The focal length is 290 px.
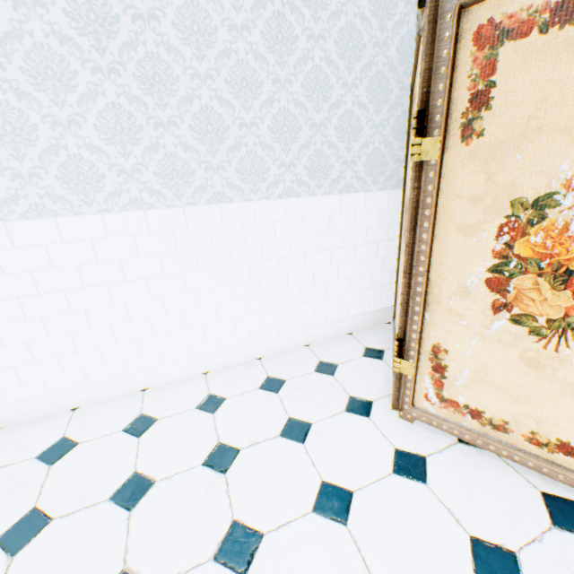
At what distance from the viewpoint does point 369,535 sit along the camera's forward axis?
1.11 meters

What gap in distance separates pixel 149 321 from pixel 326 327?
1.35 metres

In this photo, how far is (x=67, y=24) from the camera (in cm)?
132

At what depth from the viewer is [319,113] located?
1852 mm

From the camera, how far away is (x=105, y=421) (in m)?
1.73

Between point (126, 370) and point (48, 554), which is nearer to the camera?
point (48, 554)

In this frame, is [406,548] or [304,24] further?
[304,24]

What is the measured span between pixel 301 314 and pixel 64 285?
5.08ft

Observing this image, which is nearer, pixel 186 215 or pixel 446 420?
pixel 446 420

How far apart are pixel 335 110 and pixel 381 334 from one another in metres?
1.74

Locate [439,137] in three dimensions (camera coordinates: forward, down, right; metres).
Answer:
(1.09, -0.57, 0.58)

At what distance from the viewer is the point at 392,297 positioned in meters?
2.58

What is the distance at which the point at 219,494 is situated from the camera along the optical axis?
4.23 feet

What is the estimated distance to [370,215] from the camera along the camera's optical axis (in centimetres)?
223

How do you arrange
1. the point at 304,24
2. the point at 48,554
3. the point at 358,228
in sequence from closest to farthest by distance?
the point at 48,554 → the point at 304,24 → the point at 358,228

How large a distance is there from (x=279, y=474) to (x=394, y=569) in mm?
550

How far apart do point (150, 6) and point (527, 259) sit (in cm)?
203

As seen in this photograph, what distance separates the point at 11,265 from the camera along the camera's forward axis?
4.98 feet

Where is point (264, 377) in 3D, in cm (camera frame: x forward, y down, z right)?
(203, 64, -16)

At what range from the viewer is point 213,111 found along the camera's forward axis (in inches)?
64.3

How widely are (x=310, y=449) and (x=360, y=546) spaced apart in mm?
443

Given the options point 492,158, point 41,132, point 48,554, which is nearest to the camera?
point 492,158

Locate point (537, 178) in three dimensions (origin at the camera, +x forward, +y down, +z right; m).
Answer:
(0.97, -0.37, 0.85)
